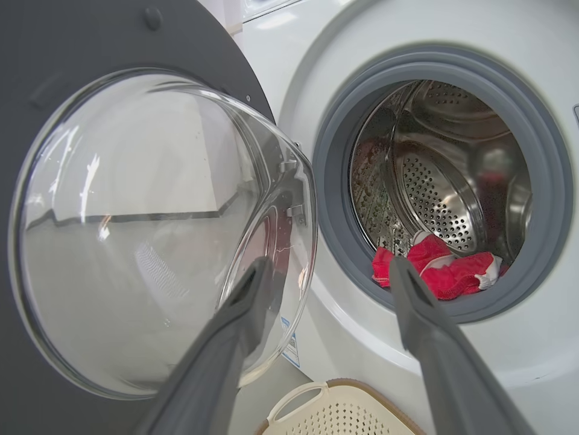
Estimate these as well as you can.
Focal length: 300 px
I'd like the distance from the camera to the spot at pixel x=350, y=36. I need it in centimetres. about 34.2 cm
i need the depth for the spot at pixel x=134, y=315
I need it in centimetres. about 21.0 cm
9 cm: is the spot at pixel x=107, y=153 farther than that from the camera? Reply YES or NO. YES
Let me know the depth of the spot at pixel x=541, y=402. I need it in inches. about 10.6 in
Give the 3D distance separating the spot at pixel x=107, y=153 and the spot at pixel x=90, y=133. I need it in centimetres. about 1.5 cm
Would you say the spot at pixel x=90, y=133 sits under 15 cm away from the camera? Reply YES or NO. NO
